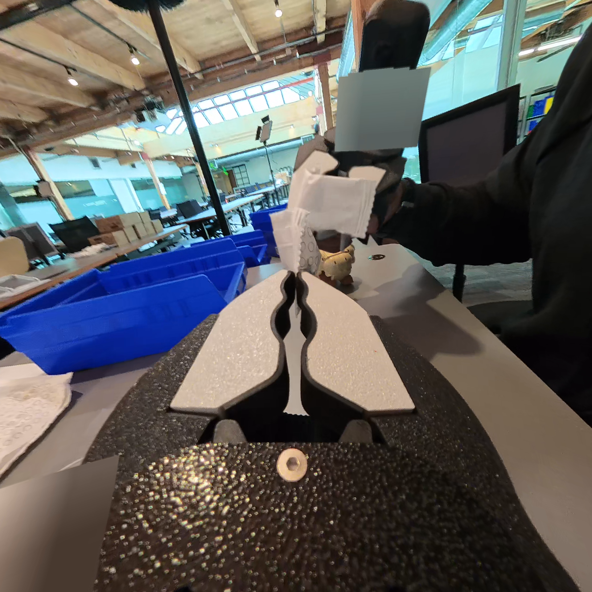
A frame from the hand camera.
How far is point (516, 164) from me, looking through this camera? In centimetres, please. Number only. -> 31.0
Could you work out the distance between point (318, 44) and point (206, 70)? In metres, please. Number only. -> 2.224
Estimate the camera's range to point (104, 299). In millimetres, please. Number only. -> 302
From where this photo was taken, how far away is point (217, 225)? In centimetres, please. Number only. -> 476.7
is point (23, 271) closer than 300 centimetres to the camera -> Yep.
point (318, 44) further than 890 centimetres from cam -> Nope.
